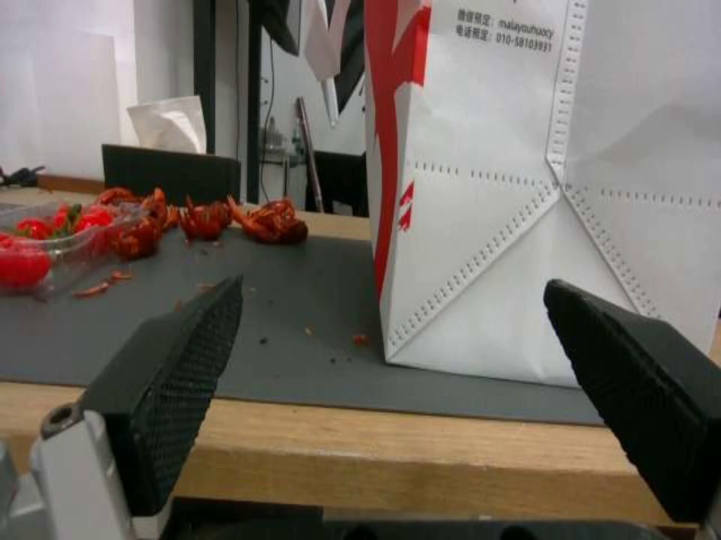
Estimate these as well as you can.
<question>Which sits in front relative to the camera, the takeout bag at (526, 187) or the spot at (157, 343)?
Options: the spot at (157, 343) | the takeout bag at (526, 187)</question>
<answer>the spot at (157, 343)</answer>
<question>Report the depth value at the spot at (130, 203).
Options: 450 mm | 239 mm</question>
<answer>450 mm</answer>
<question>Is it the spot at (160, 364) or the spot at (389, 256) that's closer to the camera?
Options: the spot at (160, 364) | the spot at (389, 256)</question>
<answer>the spot at (160, 364)</answer>
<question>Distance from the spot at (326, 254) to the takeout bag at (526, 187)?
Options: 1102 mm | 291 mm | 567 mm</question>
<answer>291 mm</answer>
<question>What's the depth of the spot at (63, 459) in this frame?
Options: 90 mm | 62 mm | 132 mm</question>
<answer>62 mm</answer>
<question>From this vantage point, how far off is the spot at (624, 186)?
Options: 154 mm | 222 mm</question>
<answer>222 mm</answer>
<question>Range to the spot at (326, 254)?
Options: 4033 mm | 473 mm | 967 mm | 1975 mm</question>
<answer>473 mm</answer>
